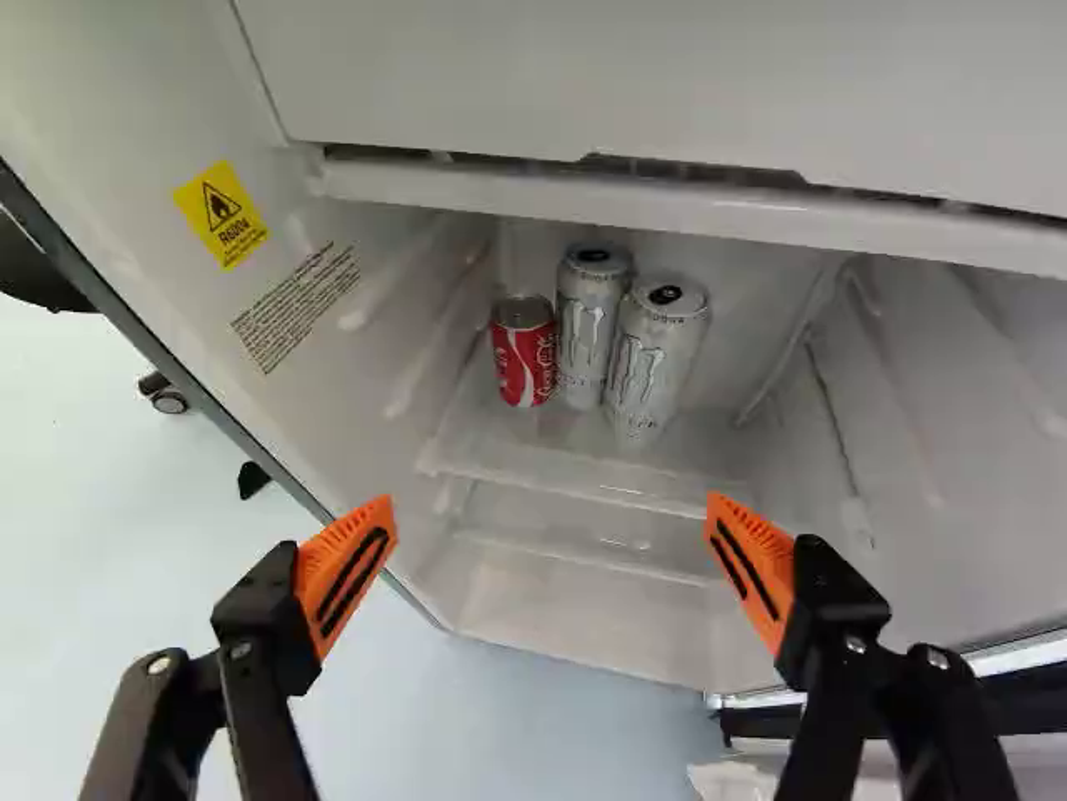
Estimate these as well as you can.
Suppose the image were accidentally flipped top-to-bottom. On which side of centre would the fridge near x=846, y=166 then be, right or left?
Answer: Right
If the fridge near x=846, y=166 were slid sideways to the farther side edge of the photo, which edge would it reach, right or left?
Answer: Left
